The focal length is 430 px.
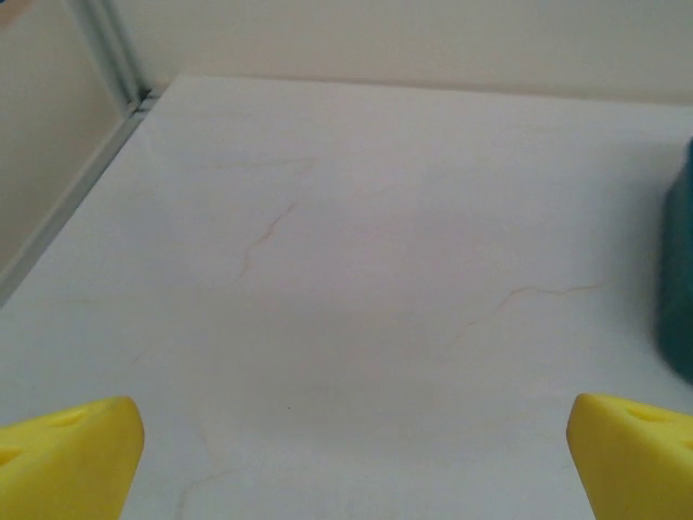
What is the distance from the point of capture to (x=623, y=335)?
1.019ft

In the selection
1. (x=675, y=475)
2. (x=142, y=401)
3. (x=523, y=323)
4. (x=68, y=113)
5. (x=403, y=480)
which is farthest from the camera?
(x=68, y=113)

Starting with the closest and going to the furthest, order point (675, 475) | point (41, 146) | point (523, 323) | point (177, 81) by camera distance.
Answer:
point (675, 475) → point (523, 323) → point (41, 146) → point (177, 81)

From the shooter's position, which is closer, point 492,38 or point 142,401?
point 142,401

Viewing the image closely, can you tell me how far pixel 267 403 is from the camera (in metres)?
0.284

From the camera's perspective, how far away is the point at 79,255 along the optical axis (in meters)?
0.365

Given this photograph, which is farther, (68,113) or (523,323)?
(68,113)

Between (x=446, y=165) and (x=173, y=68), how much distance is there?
376 mm

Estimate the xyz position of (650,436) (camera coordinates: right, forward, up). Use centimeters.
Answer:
(5.0, 7.0, -2.9)

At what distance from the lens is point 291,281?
0.346 meters

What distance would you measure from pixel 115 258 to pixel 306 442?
22.9cm

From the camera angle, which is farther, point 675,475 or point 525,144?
point 525,144

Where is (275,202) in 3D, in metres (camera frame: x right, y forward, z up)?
(-0.067, 0.402, 0.054)

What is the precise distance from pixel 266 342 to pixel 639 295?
292 millimetres

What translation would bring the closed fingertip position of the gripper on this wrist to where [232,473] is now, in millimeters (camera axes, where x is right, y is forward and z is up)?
(-72, 164, -96)

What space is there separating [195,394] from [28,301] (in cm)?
16.8

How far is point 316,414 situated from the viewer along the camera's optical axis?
0.279 metres

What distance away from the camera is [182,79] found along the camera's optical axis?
543 millimetres

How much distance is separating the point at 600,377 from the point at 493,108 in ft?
1.066

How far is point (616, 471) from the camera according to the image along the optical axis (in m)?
0.078

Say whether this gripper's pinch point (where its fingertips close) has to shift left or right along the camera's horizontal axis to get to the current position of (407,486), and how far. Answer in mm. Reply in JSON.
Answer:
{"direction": "right", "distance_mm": 34}

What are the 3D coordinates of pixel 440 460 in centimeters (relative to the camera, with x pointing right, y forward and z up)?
(5.7, 26.1, -12.4)

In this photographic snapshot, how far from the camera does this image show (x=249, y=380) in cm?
29.4

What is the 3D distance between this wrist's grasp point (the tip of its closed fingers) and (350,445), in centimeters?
19.2

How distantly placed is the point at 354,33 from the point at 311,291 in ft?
1.061

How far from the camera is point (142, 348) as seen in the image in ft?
1.017

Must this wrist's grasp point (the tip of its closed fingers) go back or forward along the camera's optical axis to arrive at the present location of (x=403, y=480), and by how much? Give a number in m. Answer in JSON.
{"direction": "forward", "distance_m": 0.161}
